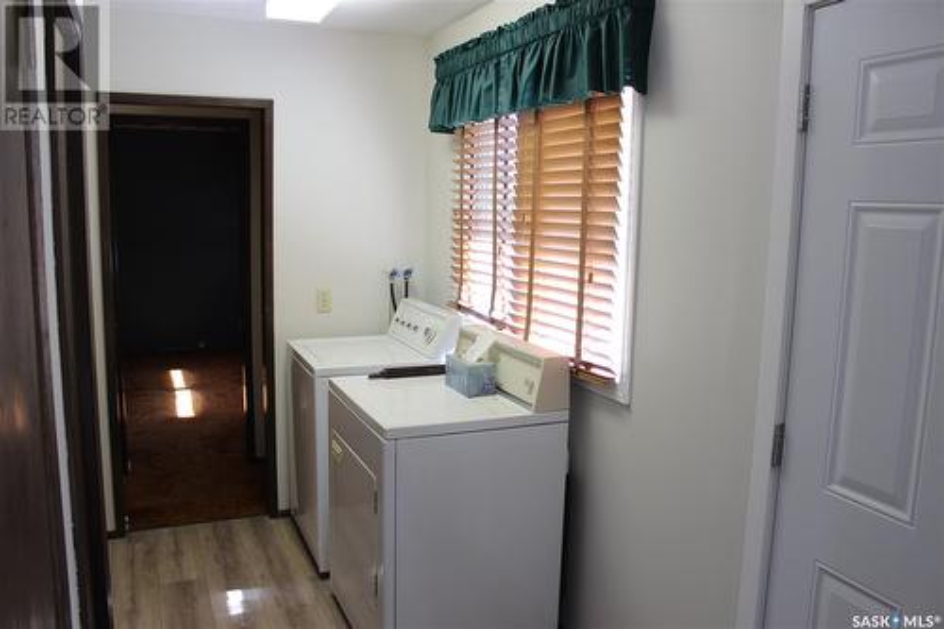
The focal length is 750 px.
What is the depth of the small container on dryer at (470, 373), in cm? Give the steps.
Endpoints: (444, 376), (496, 376)
Actual span ≈ 18.4 cm
Span in pixels = 496 − 444 = 52 px
Depth = focal length × actual span / span in pixels = 750 × 18.4 / 52 = 265.4 cm
